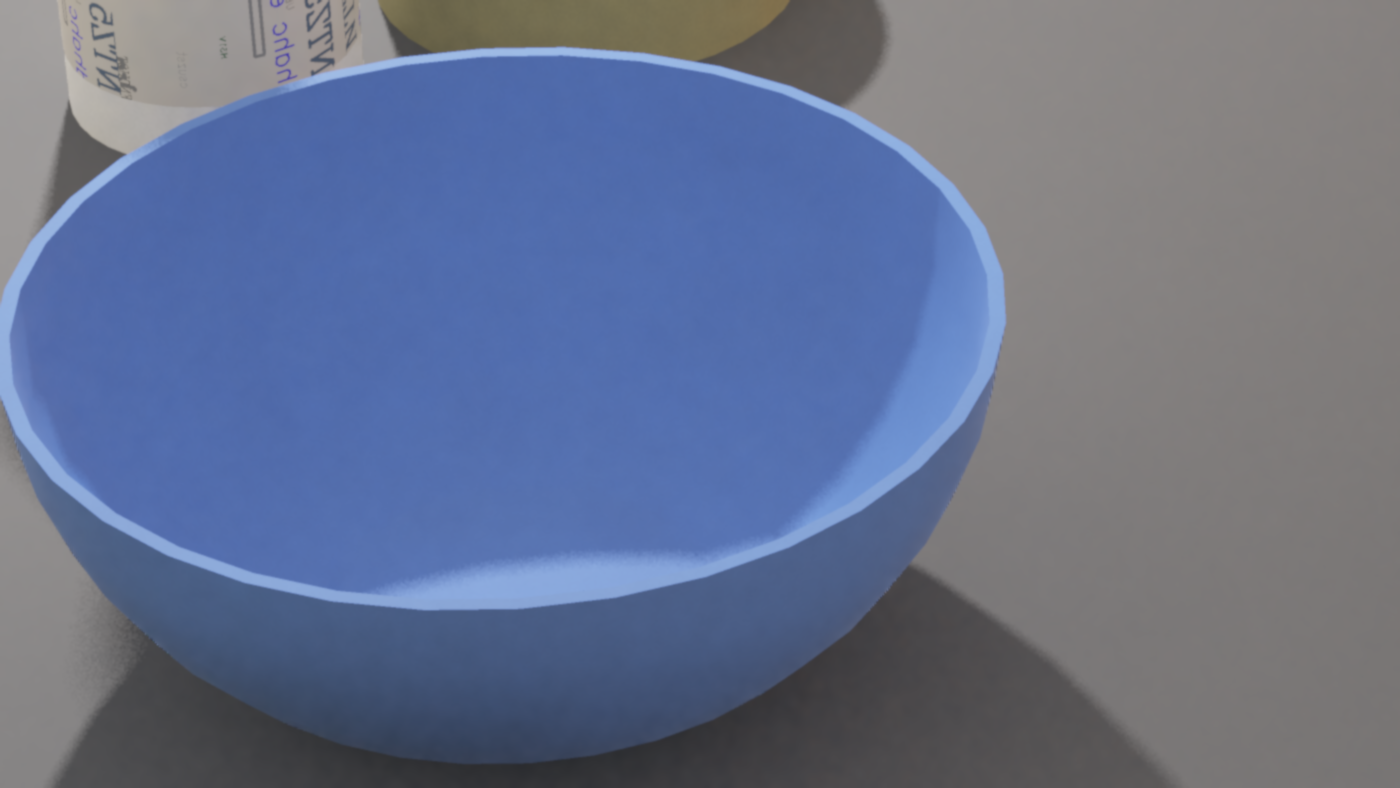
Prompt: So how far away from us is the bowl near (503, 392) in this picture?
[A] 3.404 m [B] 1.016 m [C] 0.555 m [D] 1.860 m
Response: B

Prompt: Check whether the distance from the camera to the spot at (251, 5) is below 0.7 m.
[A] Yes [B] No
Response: B

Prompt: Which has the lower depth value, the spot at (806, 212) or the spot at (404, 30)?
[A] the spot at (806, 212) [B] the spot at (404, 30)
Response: A

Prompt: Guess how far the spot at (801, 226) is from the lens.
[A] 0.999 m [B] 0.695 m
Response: A

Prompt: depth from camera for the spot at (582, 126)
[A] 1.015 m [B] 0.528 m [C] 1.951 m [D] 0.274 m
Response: A

